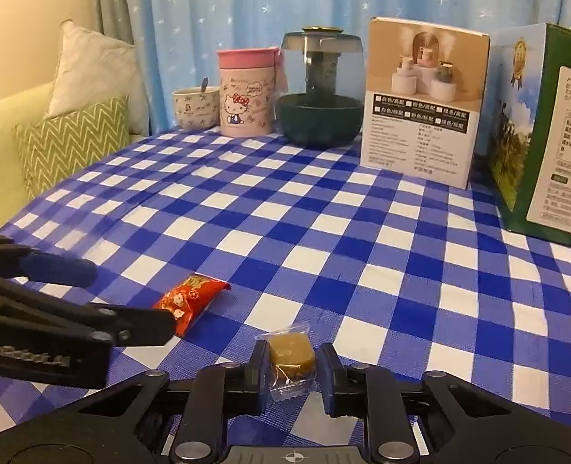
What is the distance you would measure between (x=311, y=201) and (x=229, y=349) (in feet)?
0.586

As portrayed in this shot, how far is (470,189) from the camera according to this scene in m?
0.358

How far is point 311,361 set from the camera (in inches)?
5.03

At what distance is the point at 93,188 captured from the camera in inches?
14.95

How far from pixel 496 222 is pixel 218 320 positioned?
273 millimetres

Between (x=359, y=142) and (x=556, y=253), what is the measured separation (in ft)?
1.017

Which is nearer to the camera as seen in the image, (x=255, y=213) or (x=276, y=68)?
(x=255, y=213)

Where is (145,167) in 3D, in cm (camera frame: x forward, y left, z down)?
(42.7, 18.3, -8.8)

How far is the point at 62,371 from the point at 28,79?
140.1cm

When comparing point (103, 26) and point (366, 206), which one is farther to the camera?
point (103, 26)

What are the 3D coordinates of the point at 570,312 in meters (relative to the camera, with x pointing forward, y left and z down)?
(0.190, -0.215, 0.054)

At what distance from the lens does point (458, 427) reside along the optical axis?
0.057 m

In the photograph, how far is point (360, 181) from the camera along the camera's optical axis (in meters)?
0.371

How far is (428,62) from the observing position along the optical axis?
318mm

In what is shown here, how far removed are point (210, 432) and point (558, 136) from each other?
32.6cm

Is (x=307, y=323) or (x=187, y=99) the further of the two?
(x=187, y=99)

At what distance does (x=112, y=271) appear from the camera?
0.821 ft

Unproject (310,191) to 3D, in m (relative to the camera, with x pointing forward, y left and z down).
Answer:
(0.350, -0.025, -0.041)

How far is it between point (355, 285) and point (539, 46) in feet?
0.858

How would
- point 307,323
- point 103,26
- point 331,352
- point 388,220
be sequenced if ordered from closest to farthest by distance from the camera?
point 331,352, point 307,323, point 388,220, point 103,26

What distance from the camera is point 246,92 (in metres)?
0.486

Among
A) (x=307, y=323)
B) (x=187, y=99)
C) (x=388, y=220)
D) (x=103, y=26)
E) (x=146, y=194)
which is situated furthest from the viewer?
(x=103, y=26)

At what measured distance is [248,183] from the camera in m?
0.369
